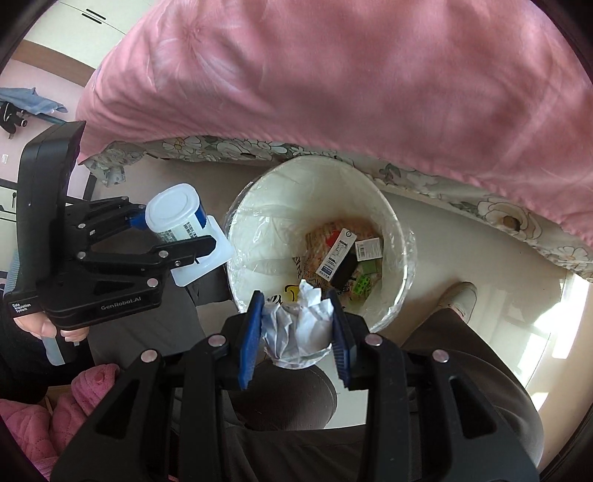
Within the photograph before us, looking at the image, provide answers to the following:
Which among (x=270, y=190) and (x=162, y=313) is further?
(x=270, y=190)

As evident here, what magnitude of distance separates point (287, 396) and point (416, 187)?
405 mm

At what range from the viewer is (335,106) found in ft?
0.385

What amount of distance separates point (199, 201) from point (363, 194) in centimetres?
22.7

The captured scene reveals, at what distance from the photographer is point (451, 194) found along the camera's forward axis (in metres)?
0.185

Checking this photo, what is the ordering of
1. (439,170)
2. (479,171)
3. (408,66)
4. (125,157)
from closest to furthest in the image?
(408,66)
(479,171)
(439,170)
(125,157)

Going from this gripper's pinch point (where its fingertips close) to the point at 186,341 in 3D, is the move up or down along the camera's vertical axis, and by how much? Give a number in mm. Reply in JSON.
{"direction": "down", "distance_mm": 98}

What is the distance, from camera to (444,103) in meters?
0.076

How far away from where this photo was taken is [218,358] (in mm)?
69

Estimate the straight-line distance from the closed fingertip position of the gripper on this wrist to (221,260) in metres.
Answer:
0.099

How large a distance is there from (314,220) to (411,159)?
35.4 cm

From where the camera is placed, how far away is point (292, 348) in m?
0.093

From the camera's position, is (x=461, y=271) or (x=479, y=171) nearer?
(x=479, y=171)

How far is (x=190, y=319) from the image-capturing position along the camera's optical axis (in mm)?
297

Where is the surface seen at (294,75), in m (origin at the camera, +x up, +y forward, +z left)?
(0.097, 0.106, 0.000)

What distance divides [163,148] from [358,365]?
45.1 cm

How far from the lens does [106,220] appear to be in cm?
14.0

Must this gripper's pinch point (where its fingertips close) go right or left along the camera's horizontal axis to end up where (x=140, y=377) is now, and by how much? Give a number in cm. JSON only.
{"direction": "left", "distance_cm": 5.0}

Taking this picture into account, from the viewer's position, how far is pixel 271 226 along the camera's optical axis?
1.299ft

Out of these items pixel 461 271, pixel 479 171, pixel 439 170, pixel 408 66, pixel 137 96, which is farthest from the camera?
pixel 461 271

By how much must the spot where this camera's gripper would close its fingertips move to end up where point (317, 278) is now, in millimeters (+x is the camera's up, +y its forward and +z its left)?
(-43, 379, -51)

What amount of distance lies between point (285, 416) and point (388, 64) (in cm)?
46.3

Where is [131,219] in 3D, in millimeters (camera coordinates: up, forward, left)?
(20, 159, 141)

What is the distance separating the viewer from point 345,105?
0.112 metres

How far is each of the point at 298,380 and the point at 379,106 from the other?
48.0cm

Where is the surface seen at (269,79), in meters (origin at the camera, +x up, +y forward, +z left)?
(0.103, 0.116, 0.016)

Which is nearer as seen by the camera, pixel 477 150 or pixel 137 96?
pixel 477 150
